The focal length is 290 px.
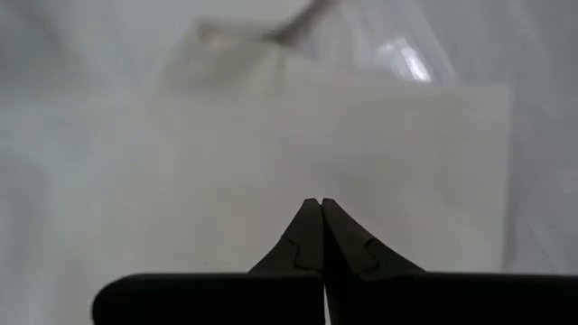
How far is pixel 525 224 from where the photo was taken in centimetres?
11.9

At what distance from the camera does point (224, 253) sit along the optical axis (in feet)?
0.511

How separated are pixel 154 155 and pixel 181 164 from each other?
19mm

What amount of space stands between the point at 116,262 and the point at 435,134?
19.2 centimetres

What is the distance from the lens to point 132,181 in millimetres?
170

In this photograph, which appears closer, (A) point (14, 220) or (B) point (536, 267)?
(B) point (536, 267)

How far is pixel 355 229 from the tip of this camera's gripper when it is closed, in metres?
0.032

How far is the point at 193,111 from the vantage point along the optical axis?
0.157 meters

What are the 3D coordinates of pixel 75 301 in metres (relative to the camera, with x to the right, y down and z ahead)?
(-0.141, 0.090, 0.187)

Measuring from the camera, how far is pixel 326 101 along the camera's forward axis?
0.454ft

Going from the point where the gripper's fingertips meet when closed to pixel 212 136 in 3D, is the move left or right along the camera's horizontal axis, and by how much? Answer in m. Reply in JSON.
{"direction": "left", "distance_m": 0.053}

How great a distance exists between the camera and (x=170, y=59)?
15.8 cm

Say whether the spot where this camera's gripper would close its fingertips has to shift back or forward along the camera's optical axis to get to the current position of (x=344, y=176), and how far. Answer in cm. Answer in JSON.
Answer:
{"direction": "forward", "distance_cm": 2.9}

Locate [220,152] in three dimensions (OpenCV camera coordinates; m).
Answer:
(-0.038, -0.006, 0.154)

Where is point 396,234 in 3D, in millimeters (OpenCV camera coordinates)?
(48, 33, 133)

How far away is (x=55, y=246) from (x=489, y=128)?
10.19 inches

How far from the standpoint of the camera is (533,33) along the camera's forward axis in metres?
0.115

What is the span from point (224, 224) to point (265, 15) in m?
0.109

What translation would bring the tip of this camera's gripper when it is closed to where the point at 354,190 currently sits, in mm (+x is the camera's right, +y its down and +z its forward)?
(19, -5, 28)

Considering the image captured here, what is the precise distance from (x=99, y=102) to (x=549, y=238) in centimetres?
23.8

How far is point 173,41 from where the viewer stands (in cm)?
15.7

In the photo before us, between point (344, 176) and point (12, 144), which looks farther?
point (12, 144)

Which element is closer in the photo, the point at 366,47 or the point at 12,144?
the point at 366,47

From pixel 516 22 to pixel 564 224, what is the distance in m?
0.084

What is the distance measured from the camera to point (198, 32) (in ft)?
0.502
